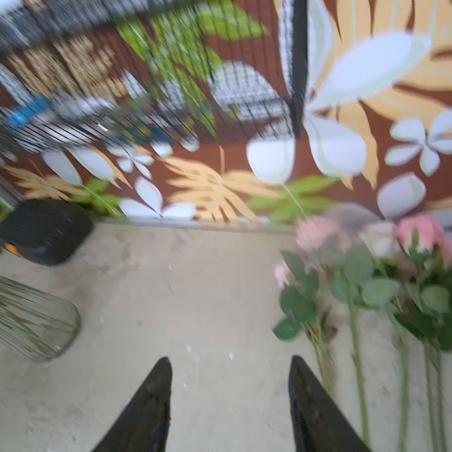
The physical length of the pink rose at (318, 228) comes to roughly 6.0 cm.
The physical width of the pink rose at (318, 228) comes out to 4.0 cm.
When the pink rose at (318, 228) and the black case are compared by distance to the camera, the closer is the pink rose.
